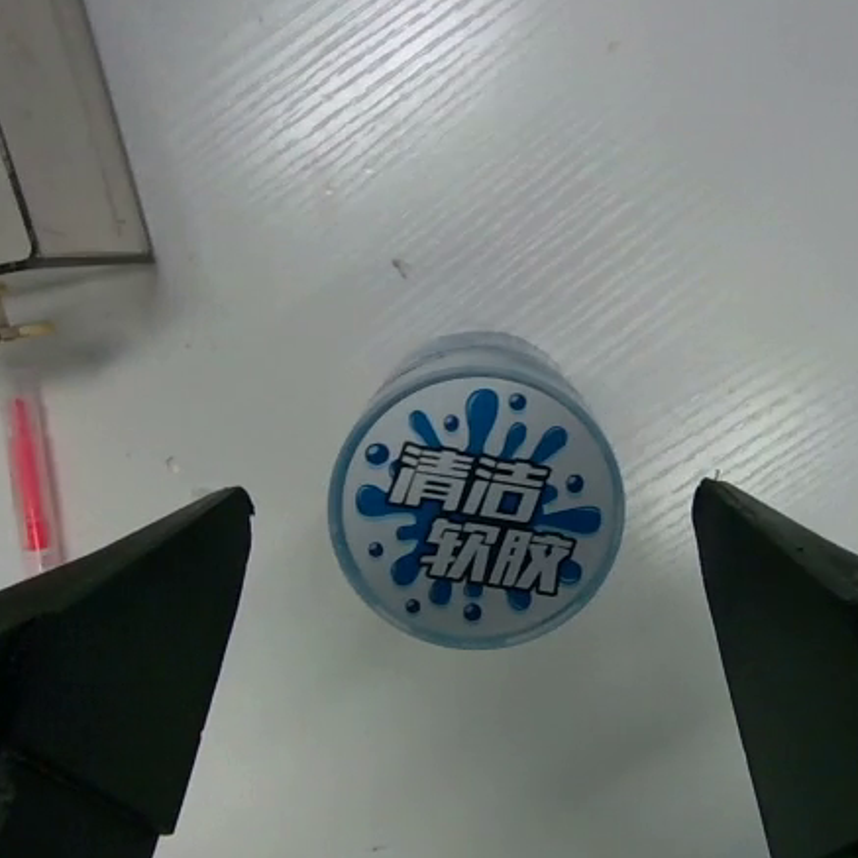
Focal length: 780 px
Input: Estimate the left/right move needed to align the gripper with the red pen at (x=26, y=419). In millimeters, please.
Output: Left: 135 millimeters.
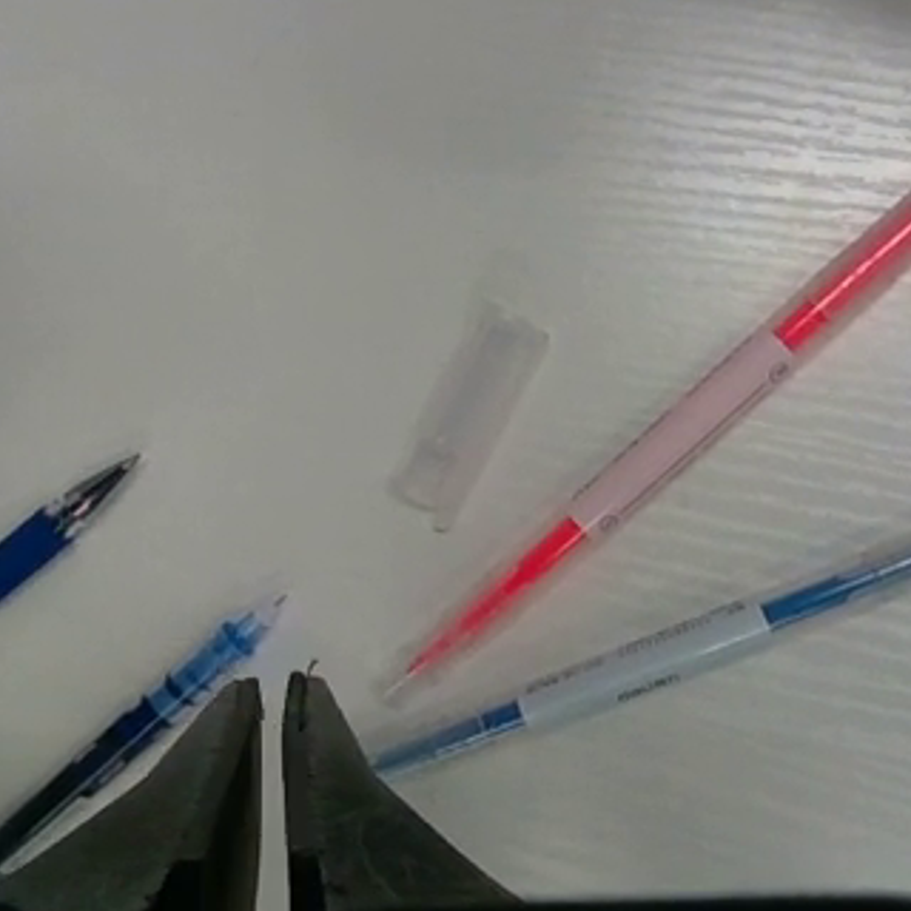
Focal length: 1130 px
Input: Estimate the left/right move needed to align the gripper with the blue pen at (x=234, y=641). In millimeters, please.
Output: Left: 11 millimeters.
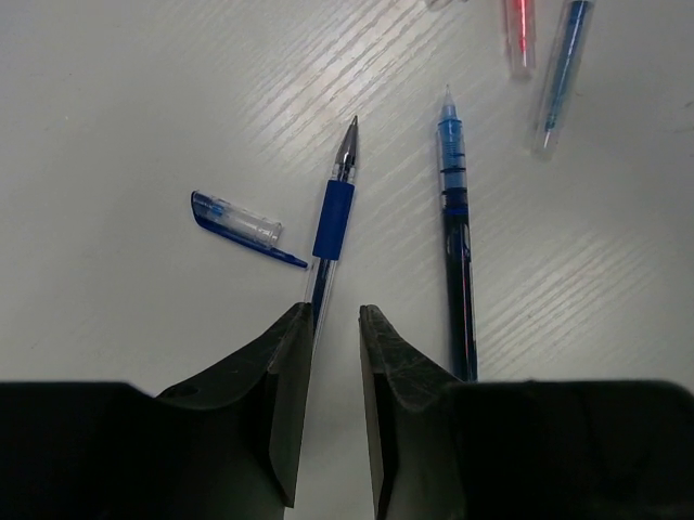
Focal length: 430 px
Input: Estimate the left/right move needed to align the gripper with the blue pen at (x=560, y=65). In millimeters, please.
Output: Right: 85 millimeters.
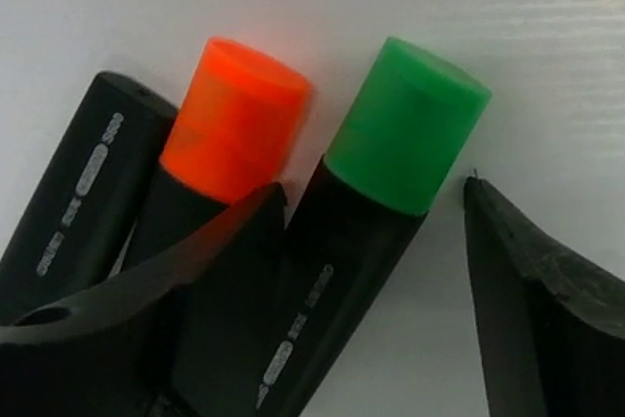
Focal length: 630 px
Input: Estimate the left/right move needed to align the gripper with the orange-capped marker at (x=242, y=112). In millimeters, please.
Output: Left: 29 millimeters.
